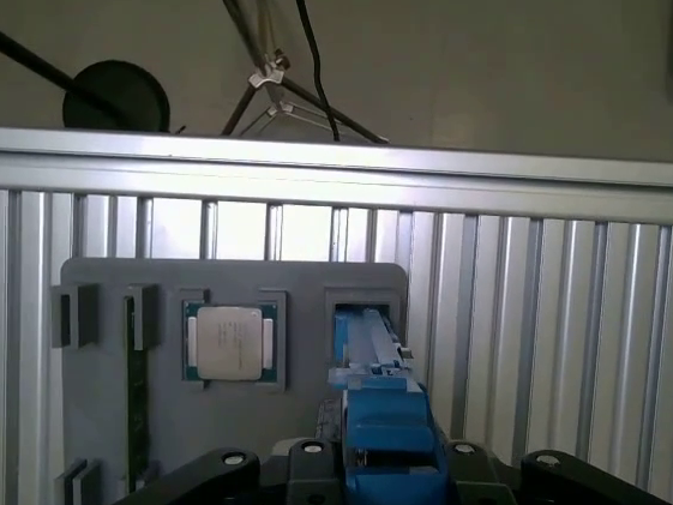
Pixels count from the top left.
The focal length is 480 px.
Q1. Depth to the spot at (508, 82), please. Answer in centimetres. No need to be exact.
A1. 111 centimetres

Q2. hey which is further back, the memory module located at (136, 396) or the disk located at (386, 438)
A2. the memory module

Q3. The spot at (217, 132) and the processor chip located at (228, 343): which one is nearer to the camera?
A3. the processor chip located at (228, 343)

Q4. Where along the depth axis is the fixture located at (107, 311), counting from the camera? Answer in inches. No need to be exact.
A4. 11 inches

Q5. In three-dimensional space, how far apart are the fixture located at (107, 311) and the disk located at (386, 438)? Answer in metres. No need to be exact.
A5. 0.22 metres

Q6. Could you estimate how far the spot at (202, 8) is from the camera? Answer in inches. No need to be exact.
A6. 43 inches

